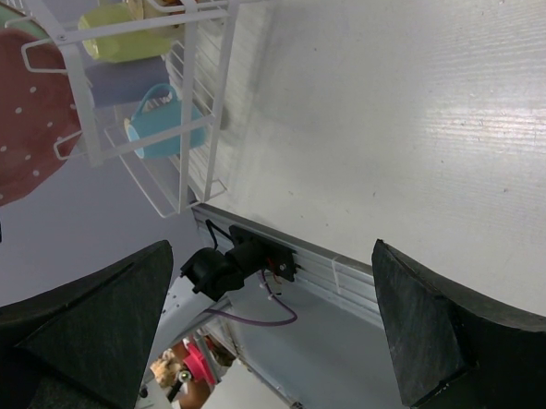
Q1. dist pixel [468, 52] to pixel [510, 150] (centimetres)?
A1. About 8.6 cm

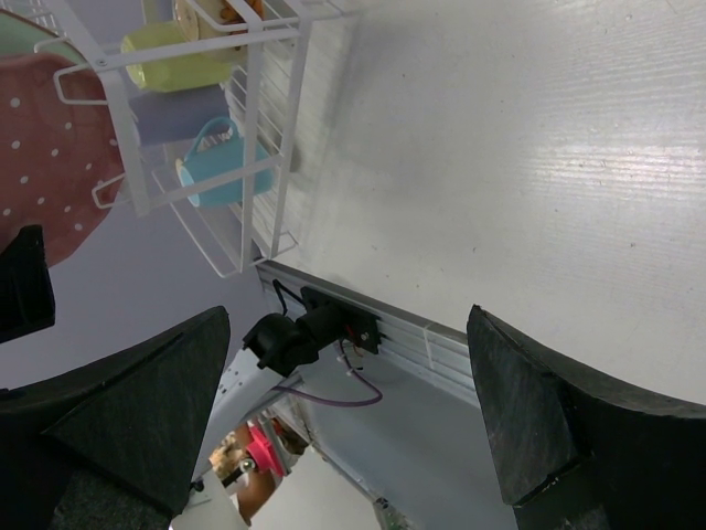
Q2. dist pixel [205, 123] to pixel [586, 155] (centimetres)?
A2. About 49.5 cm

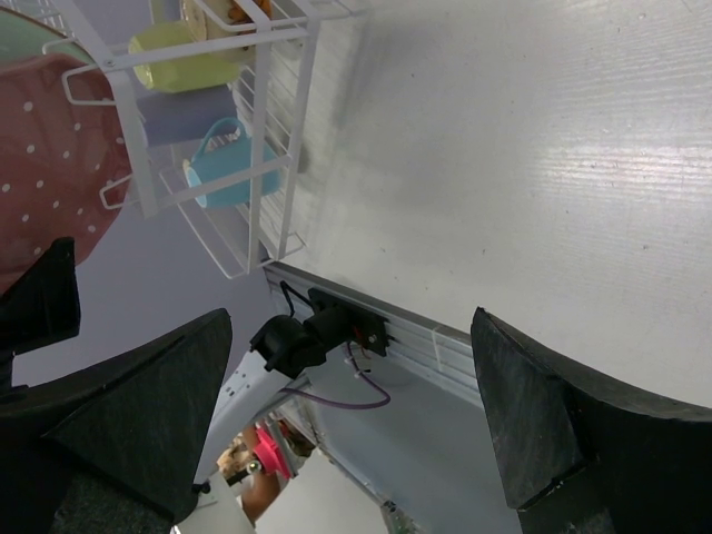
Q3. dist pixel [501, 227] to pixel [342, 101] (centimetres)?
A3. About 23.9 cm

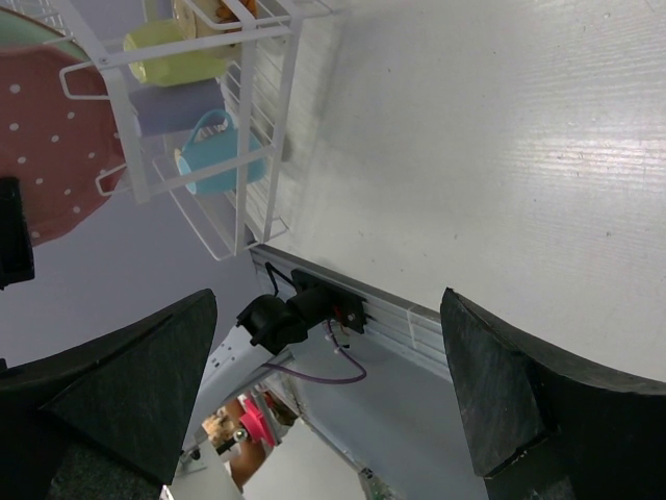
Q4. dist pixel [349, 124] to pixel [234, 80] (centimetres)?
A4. About 22.8 cm

